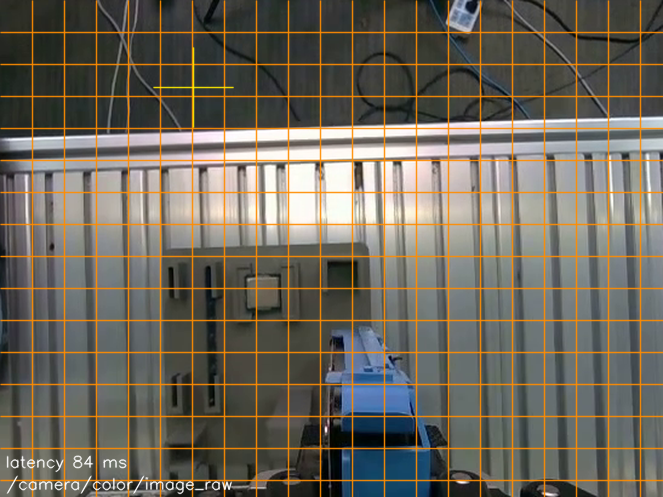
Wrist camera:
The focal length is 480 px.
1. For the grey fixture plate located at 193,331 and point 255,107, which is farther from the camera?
point 255,107
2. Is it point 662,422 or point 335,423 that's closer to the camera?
point 335,423
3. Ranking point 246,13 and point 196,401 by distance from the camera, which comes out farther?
point 246,13
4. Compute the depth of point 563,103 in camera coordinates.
136.4 cm
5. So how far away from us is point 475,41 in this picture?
136.6 cm
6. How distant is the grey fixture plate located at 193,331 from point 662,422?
49.1 cm
